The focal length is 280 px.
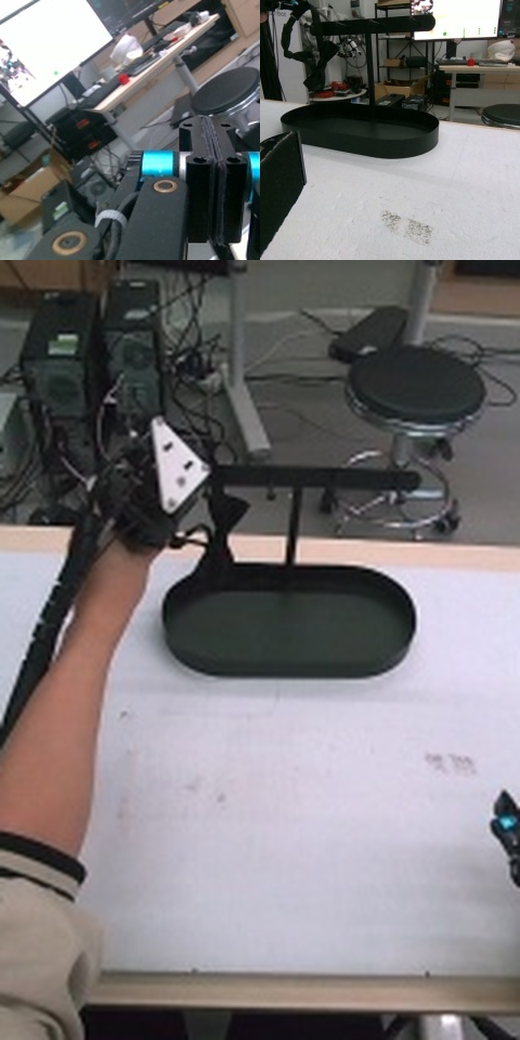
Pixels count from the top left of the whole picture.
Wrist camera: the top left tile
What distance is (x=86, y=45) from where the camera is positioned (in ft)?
4.961

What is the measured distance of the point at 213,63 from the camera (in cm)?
251.0

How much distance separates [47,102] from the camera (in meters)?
2.867

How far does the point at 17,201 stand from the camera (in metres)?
2.298

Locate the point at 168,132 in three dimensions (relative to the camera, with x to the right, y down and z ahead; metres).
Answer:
(0.302, 0.021, 2.212)

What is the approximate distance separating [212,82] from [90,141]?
1699 mm

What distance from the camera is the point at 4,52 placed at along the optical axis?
1.382 meters

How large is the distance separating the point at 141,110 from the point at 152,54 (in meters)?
0.418

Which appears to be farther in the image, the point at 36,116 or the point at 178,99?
the point at 36,116

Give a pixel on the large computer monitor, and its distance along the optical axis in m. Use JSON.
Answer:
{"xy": [41, 42], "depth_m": 1.431}

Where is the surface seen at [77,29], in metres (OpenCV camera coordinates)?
(-0.254, -0.505, 1.483)

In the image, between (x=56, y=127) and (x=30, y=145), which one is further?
(x=30, y=145)

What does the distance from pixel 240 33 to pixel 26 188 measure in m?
2.265

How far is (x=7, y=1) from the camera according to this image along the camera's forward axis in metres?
2.511

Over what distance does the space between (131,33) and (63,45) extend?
85.0 cm

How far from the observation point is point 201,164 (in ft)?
0.265

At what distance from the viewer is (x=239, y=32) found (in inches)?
99.72

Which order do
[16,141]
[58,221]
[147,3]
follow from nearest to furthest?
[58,221] < [147,3] < [16,141]
